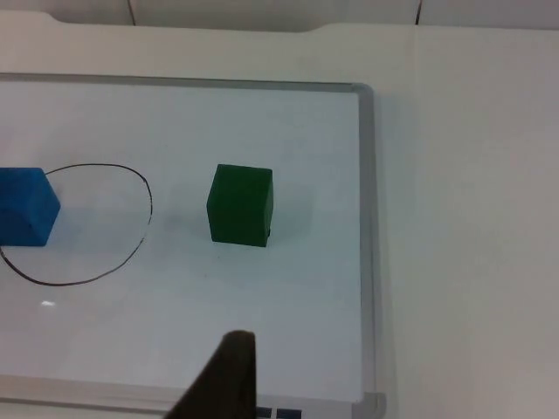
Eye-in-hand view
The vector from the spot at (142, 192) to the green cube located at (239, 204) has a length of 13.1 centimeters.
In the real scene, the blue cube located at (26, 204) and the spot at (445, 81) are separated by 46.4 centimeters, point to point.
The distance between the camera and the blue cube located at (26, 204) comes out to 44.2 centimeters.
The distance from the camera to the green cube located at (239, 204) is 43.7 centimeters.
Relative to the camera, the spot at (142, 192) sits at a depth of 52.1 centimeters.
